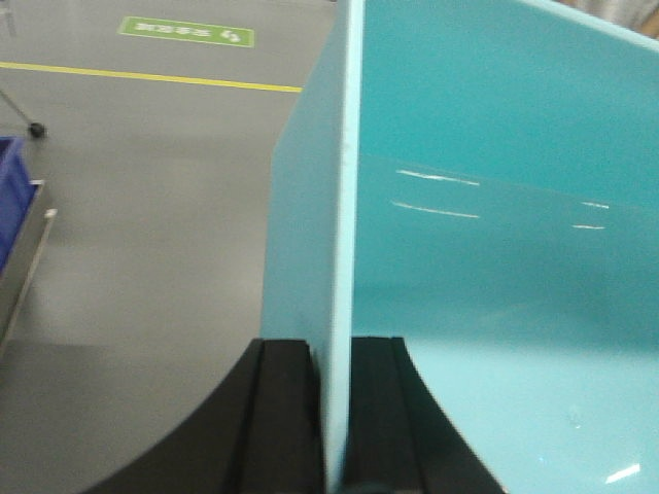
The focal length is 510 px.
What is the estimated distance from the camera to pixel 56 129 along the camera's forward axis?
2054 millimetres

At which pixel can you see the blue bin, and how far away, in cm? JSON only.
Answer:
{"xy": [494, 258], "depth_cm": 26.1}

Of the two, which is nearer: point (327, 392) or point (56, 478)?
point (327, 392)

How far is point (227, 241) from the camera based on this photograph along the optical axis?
171.7cm

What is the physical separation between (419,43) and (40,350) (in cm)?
140.5

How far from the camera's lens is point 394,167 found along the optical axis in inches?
10.54

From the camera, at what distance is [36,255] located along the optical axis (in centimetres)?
155.5

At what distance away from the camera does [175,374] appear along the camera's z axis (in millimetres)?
1331

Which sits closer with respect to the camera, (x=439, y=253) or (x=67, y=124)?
(x=439, y=253)

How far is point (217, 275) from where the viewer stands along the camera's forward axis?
160.2cm

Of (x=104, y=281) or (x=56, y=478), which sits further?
(x=104, y=281)

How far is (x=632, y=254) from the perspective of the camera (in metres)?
0.285

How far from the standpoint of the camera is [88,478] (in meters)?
1.091

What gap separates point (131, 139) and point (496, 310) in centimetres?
205.0

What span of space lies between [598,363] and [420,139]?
144 mm

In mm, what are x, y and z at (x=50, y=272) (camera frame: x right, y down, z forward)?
(-788, 145, 1518)

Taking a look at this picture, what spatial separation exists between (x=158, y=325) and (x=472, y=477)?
145.6cm

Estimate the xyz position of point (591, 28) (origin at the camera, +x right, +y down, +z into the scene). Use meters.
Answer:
(0.118, -0.084, 0.219)
